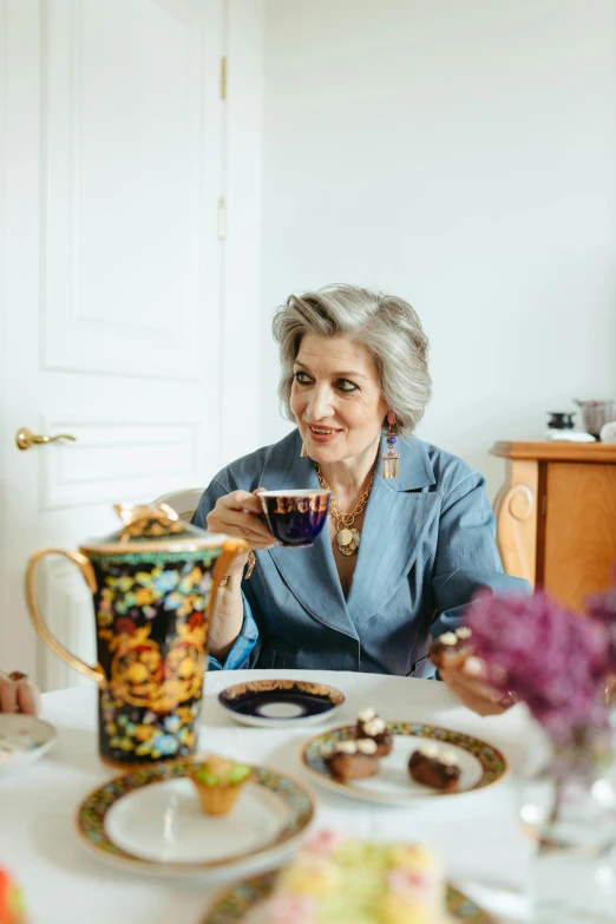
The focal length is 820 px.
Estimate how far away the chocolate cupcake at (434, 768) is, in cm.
76.2
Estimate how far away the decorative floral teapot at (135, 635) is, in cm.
75.4
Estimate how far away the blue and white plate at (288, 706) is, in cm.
100.8
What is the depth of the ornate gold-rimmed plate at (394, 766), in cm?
80.0
